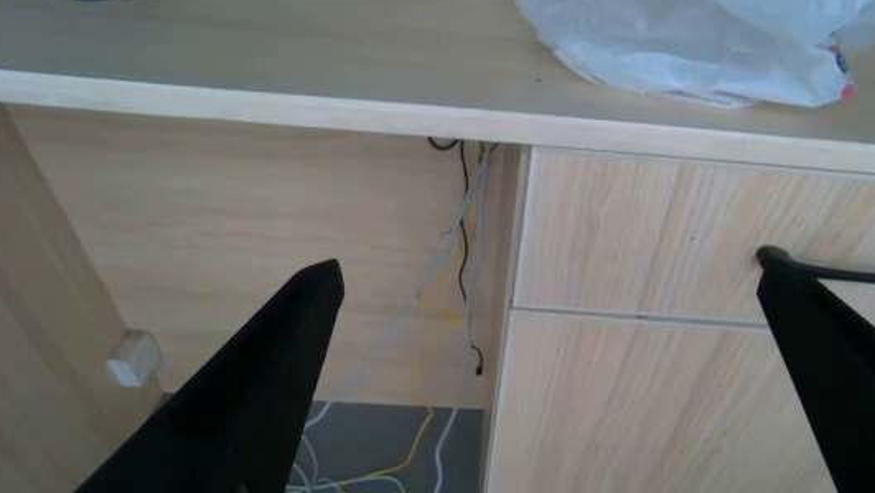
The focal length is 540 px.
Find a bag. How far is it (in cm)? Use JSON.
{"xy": [719, 48], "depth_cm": 31.2}
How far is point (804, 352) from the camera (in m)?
0.112
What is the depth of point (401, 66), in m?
0.327
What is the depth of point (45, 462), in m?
0.944
